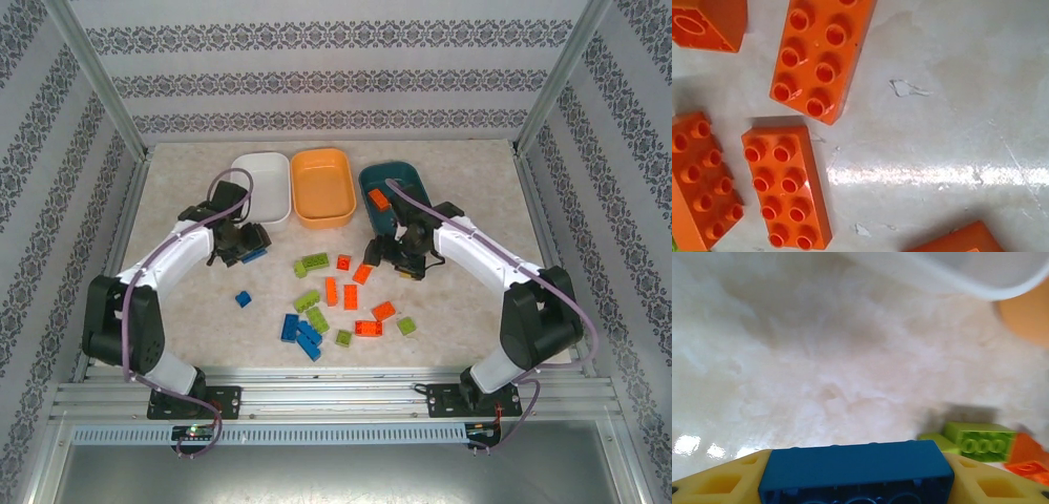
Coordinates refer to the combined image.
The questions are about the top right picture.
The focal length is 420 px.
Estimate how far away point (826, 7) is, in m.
0.159
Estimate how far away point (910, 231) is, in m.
0.198
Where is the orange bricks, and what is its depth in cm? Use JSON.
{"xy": [826, 36], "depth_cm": 16.1}
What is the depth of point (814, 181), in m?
0.200
